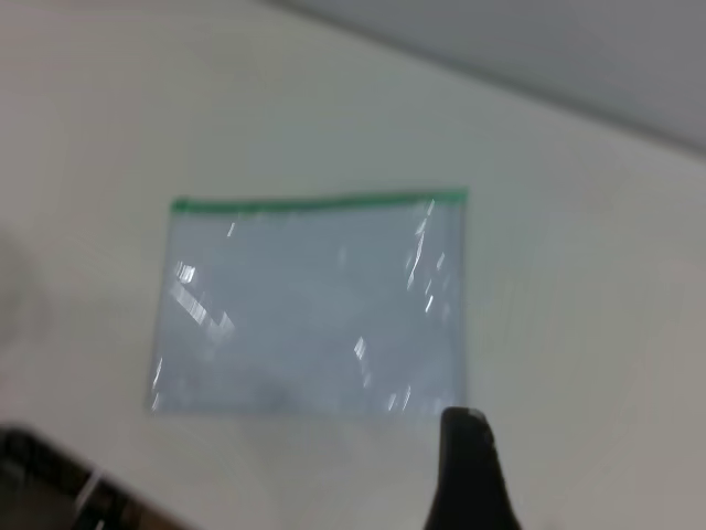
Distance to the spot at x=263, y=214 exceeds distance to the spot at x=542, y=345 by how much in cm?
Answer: ~9.7 centimeters
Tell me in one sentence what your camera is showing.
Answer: A clear plastic zip pouch with a green top edge lies flat on a pale surface, with a dark gripper finger poking in from the bottom and a dark object in the lower left corner.
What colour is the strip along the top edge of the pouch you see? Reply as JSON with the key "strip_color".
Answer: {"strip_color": "green"}
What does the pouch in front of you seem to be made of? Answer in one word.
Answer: Plastic
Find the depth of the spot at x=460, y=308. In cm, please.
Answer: ~66.7 centimeters
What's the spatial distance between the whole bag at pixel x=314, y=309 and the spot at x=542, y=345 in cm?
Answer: ~22.6 centimeters
